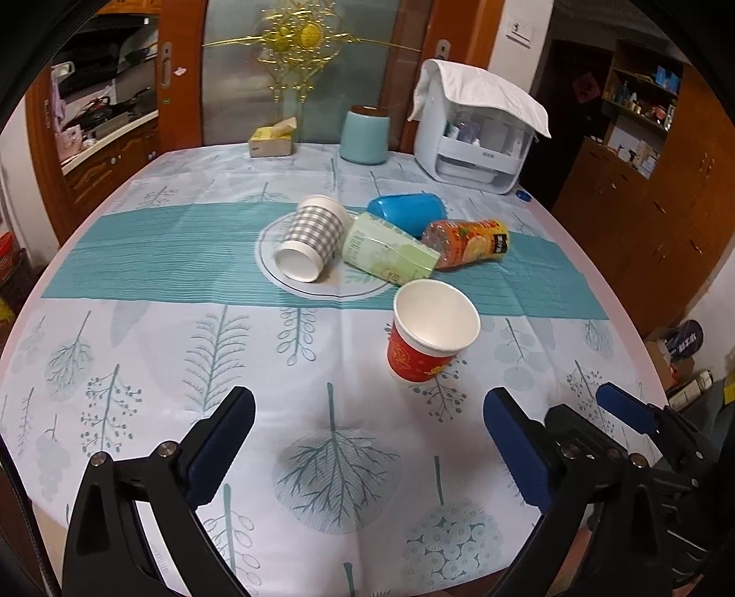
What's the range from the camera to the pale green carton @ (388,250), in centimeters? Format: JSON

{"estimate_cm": 29.9}

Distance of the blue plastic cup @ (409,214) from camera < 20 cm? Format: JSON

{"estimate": false}

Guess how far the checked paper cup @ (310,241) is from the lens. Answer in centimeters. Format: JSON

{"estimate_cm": 28.4}

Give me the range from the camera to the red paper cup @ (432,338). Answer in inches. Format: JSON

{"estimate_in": 8.2}

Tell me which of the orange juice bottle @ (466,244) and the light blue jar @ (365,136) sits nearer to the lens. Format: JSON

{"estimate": "orange juice bottle"}

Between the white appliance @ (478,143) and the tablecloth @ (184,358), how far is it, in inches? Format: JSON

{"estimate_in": 26.3}

